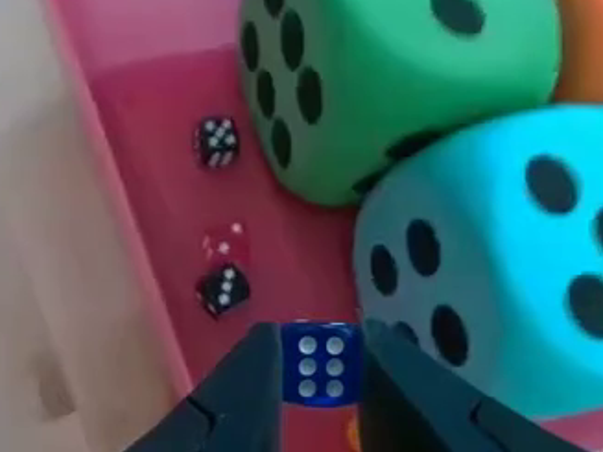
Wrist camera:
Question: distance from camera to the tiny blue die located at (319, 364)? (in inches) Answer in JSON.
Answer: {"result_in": 3.9}

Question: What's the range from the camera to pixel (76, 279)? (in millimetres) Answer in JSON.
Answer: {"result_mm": 193}

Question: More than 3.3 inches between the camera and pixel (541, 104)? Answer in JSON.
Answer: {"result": true}

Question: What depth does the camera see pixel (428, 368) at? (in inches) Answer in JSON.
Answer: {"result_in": 3.3}

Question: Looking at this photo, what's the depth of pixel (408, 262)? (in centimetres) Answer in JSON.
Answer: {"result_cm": 18.2}

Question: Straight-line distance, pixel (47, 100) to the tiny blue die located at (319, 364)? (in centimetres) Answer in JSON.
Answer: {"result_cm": 16.0}

